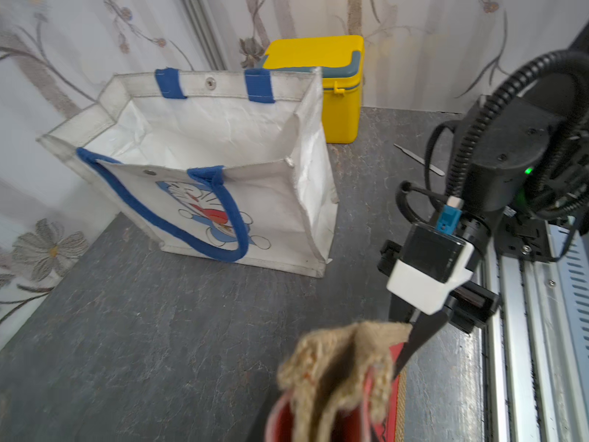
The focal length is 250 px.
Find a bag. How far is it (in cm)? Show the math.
Location: (201, 126)
Opposite edges: (188, 71), (188, 255)
Size in pixels = 255 − 71 = 184 px
Actual size ≈ 26.8 cm
Depth = focal length × actual size ÷ size in pixels = 250 × 26.8 ÷ 184 = 36.4 cm
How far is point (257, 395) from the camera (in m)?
0.320
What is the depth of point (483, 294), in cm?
20.3
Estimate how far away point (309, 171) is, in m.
0.282
